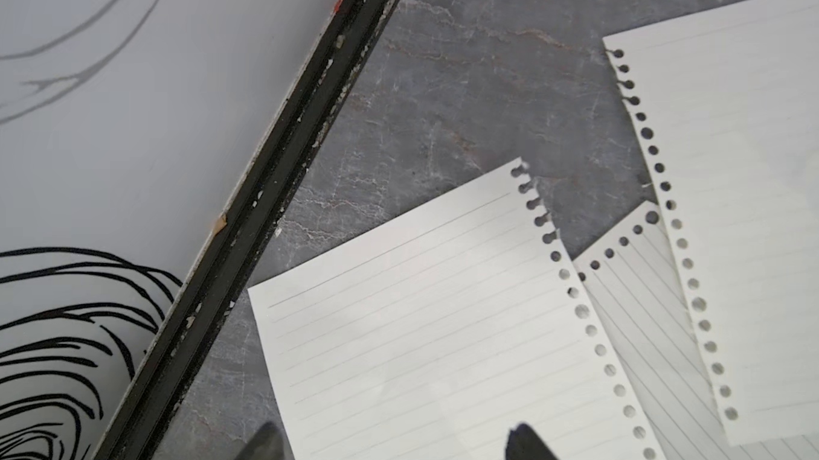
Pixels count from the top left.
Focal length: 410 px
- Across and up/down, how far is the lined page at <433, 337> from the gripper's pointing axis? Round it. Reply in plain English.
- In the gripper's own frame, pointing the fingers straight at the lined page at <433, 337> calls for a shift of 0.02 meters right and 0.07 meters down.
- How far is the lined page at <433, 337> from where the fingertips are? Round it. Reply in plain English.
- The gap from the gripper tips to the lined page at <433, 337> is around 0.13 meters.
